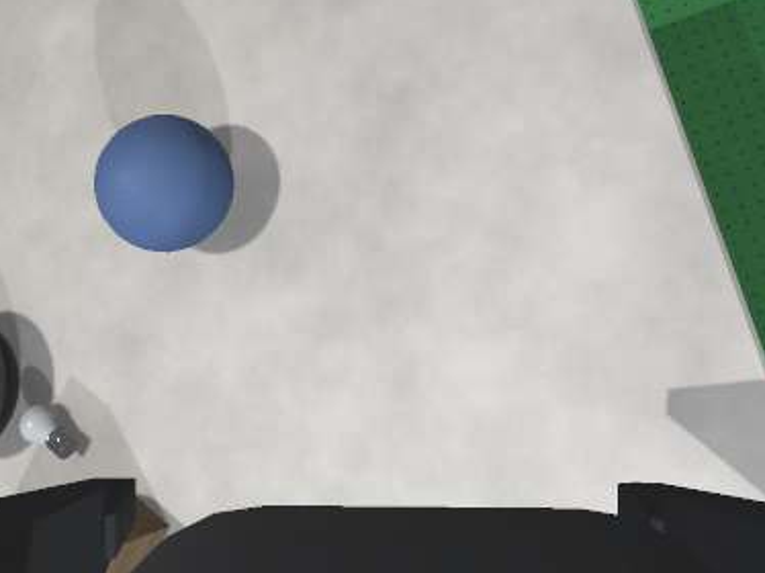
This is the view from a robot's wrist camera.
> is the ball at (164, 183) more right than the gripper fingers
no
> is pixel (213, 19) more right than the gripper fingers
no
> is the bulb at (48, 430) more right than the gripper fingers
no
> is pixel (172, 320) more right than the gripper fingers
no
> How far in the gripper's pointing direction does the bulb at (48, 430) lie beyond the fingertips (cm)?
about 26.3 centimetres
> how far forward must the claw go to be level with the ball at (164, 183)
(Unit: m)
about 0.201 metres
